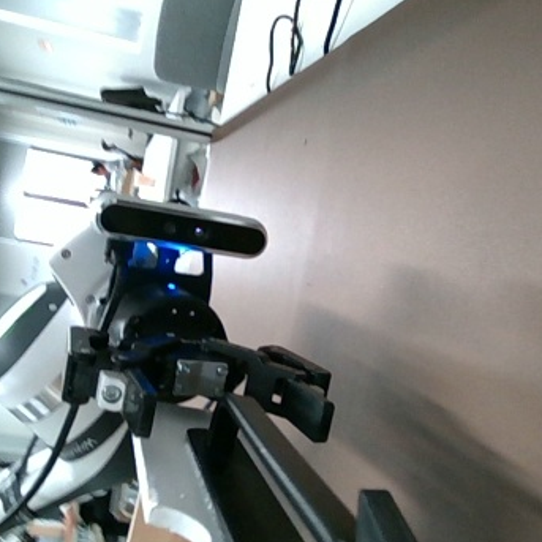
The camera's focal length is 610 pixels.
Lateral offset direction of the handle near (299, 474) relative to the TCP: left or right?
From what I can see, right.
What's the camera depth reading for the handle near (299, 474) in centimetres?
I'd say 18.5 cm.
